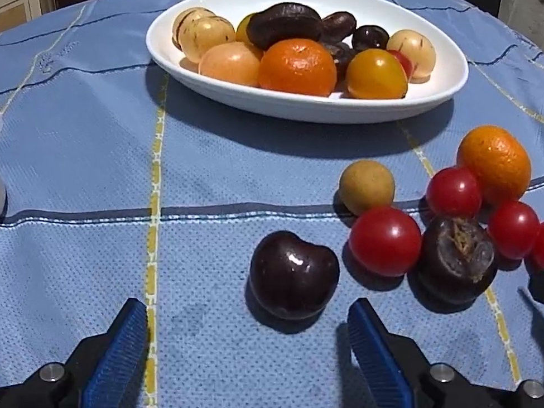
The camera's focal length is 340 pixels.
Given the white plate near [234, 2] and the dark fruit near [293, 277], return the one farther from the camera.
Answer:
white plate
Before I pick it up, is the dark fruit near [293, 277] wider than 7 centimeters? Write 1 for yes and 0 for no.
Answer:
0
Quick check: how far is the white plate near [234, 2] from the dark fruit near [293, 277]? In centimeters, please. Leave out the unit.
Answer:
30.4
